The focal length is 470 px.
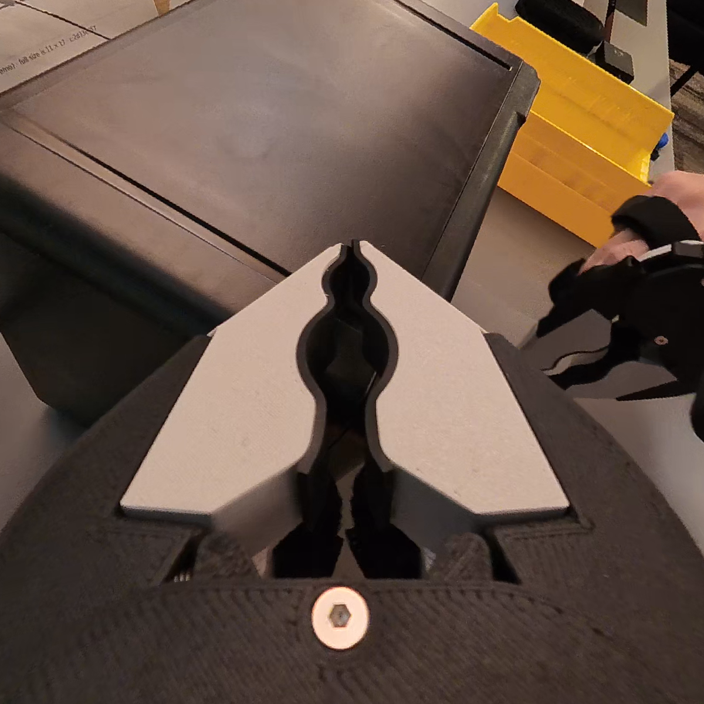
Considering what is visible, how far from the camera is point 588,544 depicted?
0.210 ft

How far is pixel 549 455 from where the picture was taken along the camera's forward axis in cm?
7.4

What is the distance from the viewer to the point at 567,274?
0.282 m

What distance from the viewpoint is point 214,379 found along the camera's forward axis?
0.087 metres

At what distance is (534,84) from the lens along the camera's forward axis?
25.3 centimetres

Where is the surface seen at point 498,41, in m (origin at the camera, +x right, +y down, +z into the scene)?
(0.199, -0.426, 0.587)

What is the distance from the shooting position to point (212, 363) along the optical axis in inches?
3.57

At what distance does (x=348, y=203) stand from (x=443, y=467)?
4.60 inches

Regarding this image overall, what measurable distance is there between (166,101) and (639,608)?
7.23 inches

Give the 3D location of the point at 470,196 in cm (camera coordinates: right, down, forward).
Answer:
(4.9, -6.6, 18.8)

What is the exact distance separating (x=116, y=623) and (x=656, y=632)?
59mm

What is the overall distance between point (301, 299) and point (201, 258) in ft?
0.154

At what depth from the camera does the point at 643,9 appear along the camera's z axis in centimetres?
116.2

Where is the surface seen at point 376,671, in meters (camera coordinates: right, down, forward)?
(0.002, 0.030, 0.051)

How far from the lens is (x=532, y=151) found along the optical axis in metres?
0.496

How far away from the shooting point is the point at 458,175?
19.2 centimetres
